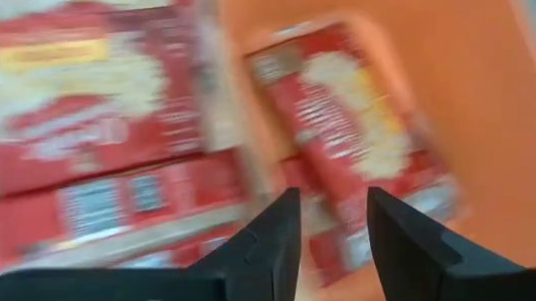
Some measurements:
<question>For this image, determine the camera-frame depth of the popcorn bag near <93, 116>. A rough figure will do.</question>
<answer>23 cm</answer>
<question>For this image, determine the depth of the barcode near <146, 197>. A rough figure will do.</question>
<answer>23 cm</answer>
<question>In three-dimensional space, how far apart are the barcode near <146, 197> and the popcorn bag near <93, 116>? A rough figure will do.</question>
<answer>7 cm</answer>
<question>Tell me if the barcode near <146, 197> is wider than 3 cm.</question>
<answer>no</answer>
